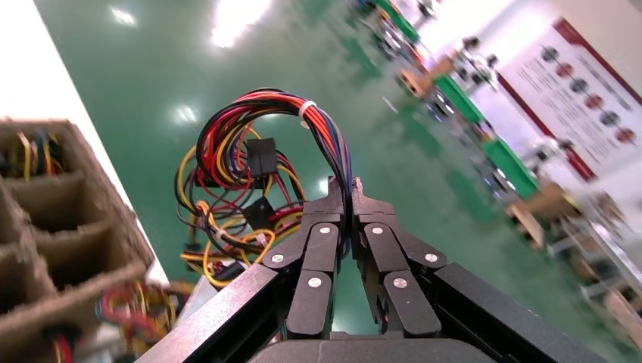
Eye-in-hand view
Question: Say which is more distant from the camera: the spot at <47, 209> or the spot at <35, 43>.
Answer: The spot at <35, 43> is the more distant one.

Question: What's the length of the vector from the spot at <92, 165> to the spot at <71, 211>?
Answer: I'd say 0.087 metres.

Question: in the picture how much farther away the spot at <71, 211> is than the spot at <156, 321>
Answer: Just about 0.111 metres.

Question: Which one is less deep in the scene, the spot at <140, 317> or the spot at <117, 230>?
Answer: The spot at <140, 317> is in front.

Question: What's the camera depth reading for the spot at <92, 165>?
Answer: I'd estimate 0.468 metres.

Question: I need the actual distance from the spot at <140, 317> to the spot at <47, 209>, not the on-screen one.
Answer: roughly 0.234 metres

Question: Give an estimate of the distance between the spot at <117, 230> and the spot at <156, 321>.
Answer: 0.149 metres or so.

